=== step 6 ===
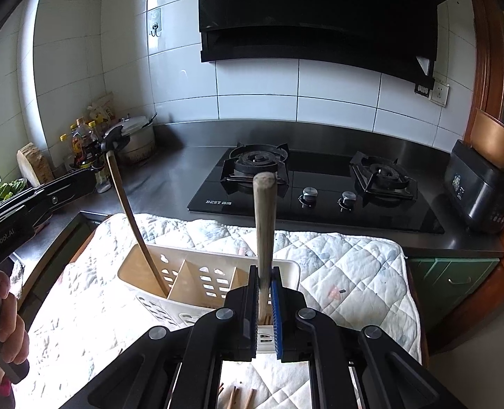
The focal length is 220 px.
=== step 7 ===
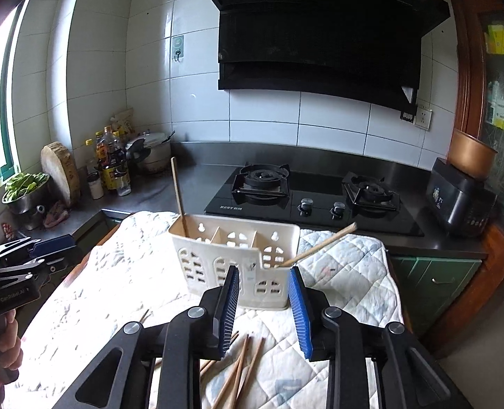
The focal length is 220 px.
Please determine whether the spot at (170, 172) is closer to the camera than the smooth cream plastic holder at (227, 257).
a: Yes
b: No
b
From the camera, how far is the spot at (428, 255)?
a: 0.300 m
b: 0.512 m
b
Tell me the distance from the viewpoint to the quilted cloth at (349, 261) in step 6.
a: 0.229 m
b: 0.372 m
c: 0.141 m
b
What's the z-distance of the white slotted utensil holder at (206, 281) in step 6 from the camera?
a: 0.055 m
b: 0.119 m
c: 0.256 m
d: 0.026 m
c
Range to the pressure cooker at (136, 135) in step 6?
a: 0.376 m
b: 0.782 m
b
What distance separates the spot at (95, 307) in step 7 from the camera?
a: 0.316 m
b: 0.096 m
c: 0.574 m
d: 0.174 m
a
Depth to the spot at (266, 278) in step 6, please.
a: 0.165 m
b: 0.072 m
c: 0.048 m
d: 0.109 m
d
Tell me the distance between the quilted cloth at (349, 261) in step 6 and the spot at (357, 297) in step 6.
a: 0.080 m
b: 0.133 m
a
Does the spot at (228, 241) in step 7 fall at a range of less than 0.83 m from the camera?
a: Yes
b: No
a
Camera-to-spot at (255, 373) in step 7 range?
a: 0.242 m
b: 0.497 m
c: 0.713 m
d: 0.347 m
a
